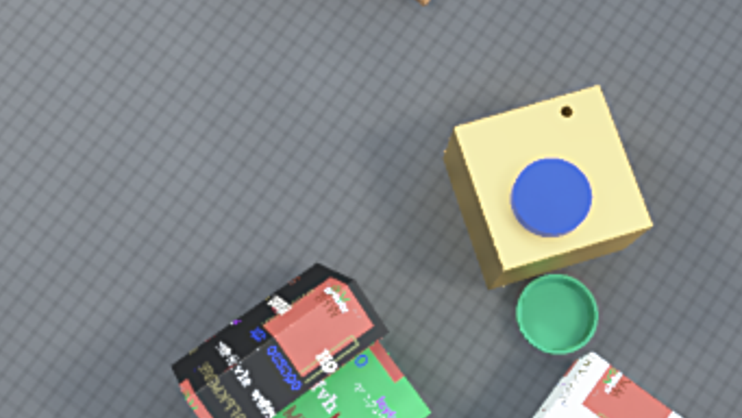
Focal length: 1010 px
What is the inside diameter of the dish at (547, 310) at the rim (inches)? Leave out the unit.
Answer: 2
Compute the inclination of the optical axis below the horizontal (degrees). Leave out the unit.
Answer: 73
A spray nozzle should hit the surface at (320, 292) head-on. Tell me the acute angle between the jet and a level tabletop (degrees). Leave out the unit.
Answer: 25
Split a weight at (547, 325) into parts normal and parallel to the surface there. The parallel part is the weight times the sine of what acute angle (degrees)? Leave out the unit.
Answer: 0
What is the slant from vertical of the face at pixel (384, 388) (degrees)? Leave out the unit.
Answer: 90
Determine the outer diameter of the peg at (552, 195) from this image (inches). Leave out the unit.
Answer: 2
